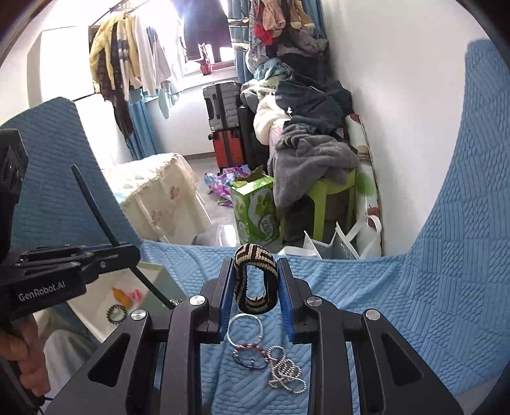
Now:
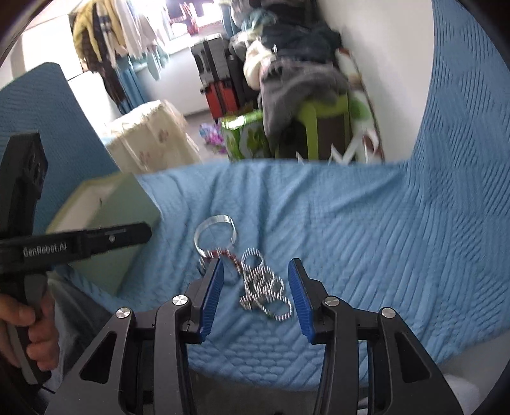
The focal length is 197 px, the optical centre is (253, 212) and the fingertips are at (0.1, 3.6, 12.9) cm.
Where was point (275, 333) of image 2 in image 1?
[293, 402]
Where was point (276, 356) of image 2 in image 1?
out of view
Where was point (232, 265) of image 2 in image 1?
[261, 356]
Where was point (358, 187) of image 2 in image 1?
[362, 285]
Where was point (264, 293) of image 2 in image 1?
[287, 376]
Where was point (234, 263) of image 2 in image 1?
[262, 354]
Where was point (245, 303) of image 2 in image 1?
[273, 384]
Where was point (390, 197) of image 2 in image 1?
[387, 291]
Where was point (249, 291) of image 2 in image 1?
[276, 376]
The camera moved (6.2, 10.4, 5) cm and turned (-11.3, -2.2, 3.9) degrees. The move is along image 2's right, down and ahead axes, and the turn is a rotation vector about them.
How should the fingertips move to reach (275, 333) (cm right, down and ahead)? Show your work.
In image 1: (293, 402)
Lens distortion: too large to triangulate
Depth ~ 17.5 cm
Right of the camera ~ 2.3 cm
Down from the camera ~ 12.5 cm
From the fingertips = (right, down, depth) - fingertips = (2.3, 12.5, 17.5) - (0.1, 3.6, 12.9) = (2.2, 8.9, 4.6) cm
If I closed now, would that point be between the fingertips? no
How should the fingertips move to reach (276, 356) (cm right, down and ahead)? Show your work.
In image 1: out of view, so can't triangulate
Depth ~ 15.7 cm
Right of the camera ~ 2.4 cm
Down from the camera ~ 14.4 cm
From the fingertips = (right, down, depth) - fingertips = (2.4, 14.4, 15.7) - (0.1, 3.6, 12.9) = (2.3, 10.8, 2.8) cm
If I closed now, would that point be between the fingertips? no
